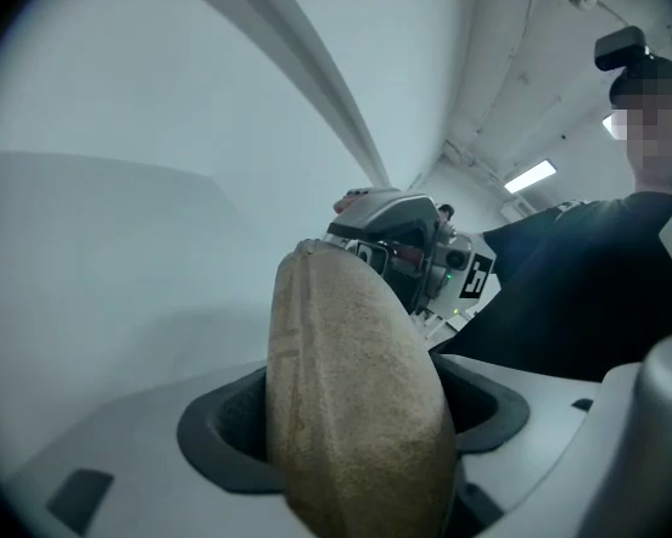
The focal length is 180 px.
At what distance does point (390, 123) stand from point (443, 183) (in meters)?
3.333

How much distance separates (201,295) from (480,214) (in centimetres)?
490.6

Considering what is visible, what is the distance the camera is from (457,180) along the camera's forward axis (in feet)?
11.685

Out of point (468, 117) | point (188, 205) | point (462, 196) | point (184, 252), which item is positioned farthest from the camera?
point (462, 196)

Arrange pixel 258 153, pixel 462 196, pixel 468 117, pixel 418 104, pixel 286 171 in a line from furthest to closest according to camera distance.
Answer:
pixel 462 196
pixel 468 117
pixel 418 104
pixel 286 171
pixel 258 153

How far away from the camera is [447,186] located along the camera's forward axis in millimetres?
3700

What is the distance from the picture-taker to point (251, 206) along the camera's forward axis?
3.682ft

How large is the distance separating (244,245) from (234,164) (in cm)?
57.7

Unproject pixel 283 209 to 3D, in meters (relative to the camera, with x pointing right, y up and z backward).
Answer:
(-0.422, 0.463, -1.398)

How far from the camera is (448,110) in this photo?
6.171 feet

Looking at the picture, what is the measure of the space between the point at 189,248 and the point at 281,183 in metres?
0.962

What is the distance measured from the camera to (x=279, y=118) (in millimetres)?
786

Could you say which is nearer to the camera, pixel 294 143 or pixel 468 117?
pixel 294 143

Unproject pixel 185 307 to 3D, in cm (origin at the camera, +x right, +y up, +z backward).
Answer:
(-26.5, -6.7, -27.8)

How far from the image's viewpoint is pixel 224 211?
0.633 metres

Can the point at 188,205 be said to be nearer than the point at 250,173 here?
Yes

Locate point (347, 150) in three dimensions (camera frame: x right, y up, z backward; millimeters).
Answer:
(82, 1022, -1412)

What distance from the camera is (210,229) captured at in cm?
49.2

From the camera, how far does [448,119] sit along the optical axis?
2179mm

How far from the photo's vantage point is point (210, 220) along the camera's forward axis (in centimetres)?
52.1

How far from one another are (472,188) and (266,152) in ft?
14.920

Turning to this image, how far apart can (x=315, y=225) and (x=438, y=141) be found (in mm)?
2941

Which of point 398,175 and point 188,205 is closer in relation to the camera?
point 188,205
